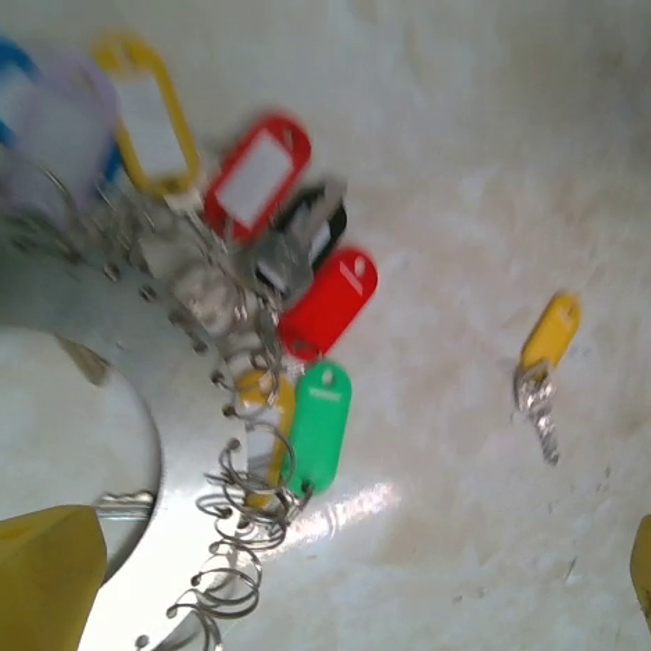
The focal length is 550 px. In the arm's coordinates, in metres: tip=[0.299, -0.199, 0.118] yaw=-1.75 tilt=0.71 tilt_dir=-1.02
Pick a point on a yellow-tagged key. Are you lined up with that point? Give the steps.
Yellow-tagged key: at (254, 385)
Going straight down, the gripper lands at: (200, 440)
Offset right in the picture ≈ 0.018 m
Offset up in the picture ≈ 0.018 m
Picture right, in the arm's axes = (cos(yaw), sin(yaw)) = (cos(-1.75), sin(-1.75)) = (-0.178, -0.984)
Picture up, in the arm's axes = (-sin(yaw), cos(yaw)) = (0.984, -0.178)
Move = offset right * picture right + offset up * picture up = 0.018 * (-0.178, -0.984) + 0.018 * (0.984, -0.178) = (0.015, -0.021) m
New position = tip + move = (0.299, -0.199) + (0.015, -0.021) = (0.314, -0.220) m
Length of the move = sqrt(0.015^2 + (-0.021)^2) = 0.026 m
Lined up (within 0.02 m)? 0.026 >= 0.02, so no
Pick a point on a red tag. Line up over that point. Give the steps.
Red tag: at (310, 329)
Going straight down, the gripper lands at: (200, 440)
Offset right in the picture ≈ 0.037 m
Offset up in the picture ≈ 0.037 m
Picture right, in the arm's axes = (cos(yaw), sin(yaw)) = (cos(-1.75), sin(-1.75)) = (-0.178, -0.984)
Picture up, in the arm's axes = (-sin(yaw), cos(yaw)) = (0.984, -0.178)
Move = offset right * picture right + offset up * picture up = 0.037 * (-0.178, -0.984) + 0.037 * (0.984, -0.178) = (0.030, -0.043) m
New position = tip + move = (0.299, -0.199) + (0.030, -0.043) = (0.329, -0.242) m
Length of the move = sqrt(0.030^2 + (-0.043)^2) = 0.052 m
Already lined up (within 0.02 m)? 0.052 >= 0.02, so no
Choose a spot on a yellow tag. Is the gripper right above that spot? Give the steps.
Yellow tag: at (158, 151)
Going straight down, the gripper lands at: (200, 440)
Offset right in the picture ≈ -0.015 m
Offset up in the picture ≈ 0.092 m
Picture right, in the arm's axes = (cos(yaw), sin(yaw)) = (cos(-1.75), sin(-1.75)) = (-0.178, -0.984)
Picture up, in the arm's axes = (-sin(yaw), cos(yaw)) = (0.984, -0.178)
Move = offset right * picture right + offset up * picture up = -0.015 * (-0.178, -0.984) + 0.092 * (0.984, -0.178) = (0.093, -0.002) m
New position = tip + move = (0.299, -0.199) + (0.093, -0.002) = (0.392, -0.201) m
Length of the move = sqrt(0.093^2 + (-0.002)^2) = 0.093 m
Lined up (within 0.02 m)? 0.093 >= 0.02, so no
